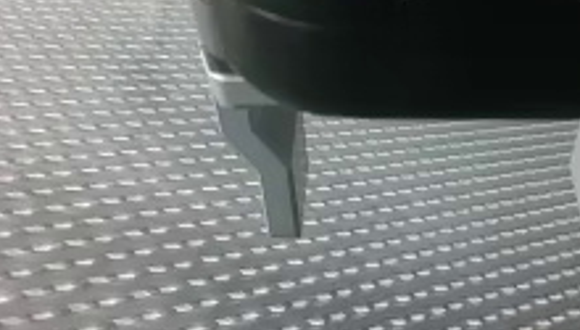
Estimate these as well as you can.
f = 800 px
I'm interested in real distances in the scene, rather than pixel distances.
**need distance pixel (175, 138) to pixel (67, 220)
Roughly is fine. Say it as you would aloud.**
four inches

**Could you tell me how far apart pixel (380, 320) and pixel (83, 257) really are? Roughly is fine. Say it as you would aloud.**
six inches

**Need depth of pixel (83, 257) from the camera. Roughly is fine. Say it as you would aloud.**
fifteen inches

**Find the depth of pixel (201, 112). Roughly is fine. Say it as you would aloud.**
twenty-one inches

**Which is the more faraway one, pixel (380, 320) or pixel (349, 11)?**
pixel (380, 320)

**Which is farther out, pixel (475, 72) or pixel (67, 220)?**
pixel (67, 220)

